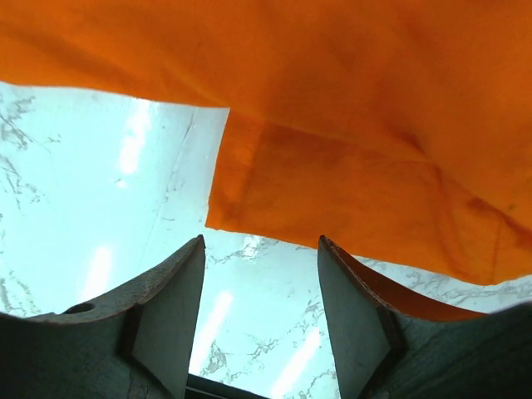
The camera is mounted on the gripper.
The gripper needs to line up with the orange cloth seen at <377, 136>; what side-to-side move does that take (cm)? 5.7 cm to the right
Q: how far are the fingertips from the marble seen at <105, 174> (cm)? 9.7 cm
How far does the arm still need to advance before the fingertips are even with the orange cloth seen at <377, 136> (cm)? 4.5 cm
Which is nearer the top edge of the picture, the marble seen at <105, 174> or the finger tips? the marble seen at <105, 174>
